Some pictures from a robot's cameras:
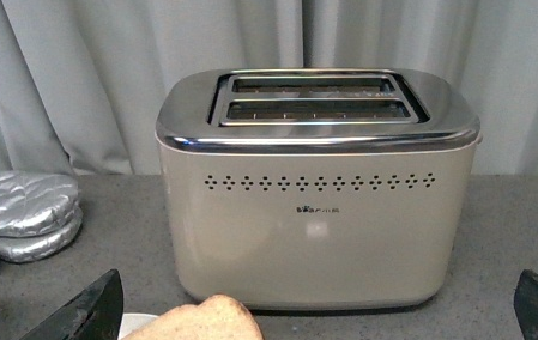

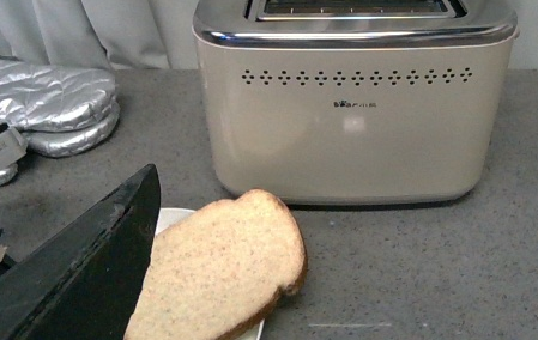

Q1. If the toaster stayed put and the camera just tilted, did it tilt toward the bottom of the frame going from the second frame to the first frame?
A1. no

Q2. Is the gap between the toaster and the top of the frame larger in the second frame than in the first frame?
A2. no

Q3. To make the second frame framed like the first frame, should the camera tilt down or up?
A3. up

